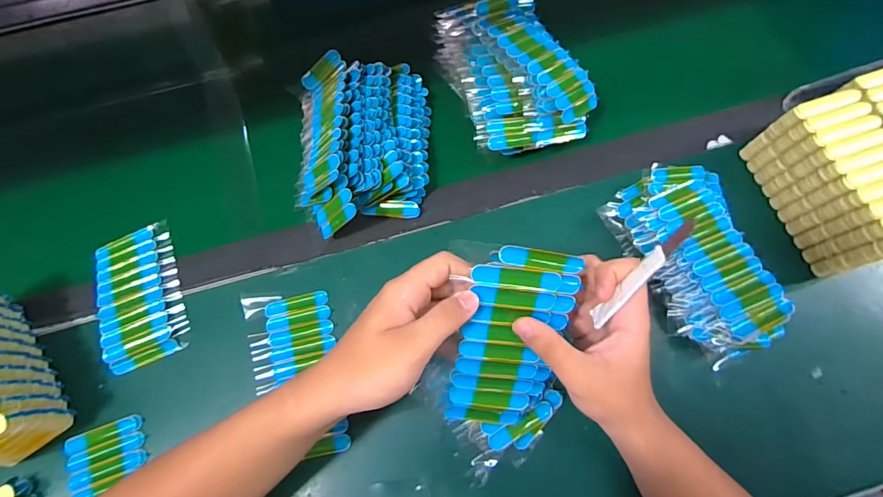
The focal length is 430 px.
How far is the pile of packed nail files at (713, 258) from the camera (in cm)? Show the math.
Edge pixels: (652, 163), (764, 347)
Actual span parallel to the image plane ≈ 21.4 cm
Span in pixels = √((764 - 652)² + (347 - 163)²) = 215 px
Distance = focal length × actual span / span in pixels = 430 × 21.4 / 215 = 42.8 cm
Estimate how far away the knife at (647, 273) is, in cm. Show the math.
Edge pixels: (694, 220), (592, 323)
Actual span parallel to the image plane ≈ 9.8 cm
Span in pixels = √((694 - 592)² + (323 - 220)²) = 145 px
Distance = focal length × actual span / span in pixels = 430 × 9.8 / 145 = 29.1 cm
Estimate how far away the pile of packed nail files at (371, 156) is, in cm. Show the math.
Edge pixels: (329, 50), (329, 238)
Actual span parallel to the image plane ≈ 20.4 cm
Span in pixels = 238 - 50 = 188 px
Distance = focal length × actual span / span in pixels = 430 × 20.4 / 188 = 46.7 cm
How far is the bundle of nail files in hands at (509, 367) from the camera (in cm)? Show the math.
Edge pixels: (528, 248), (493, 451)
Actual span parallel to the image plane ≈ 16.3 cm
Span in pixels = √((528 - 493)² + (451 - 248)²) = 206 px
Distance = focal length × actual span / span in pixels = 430 × 16.3 / 206 = 34.0 cm
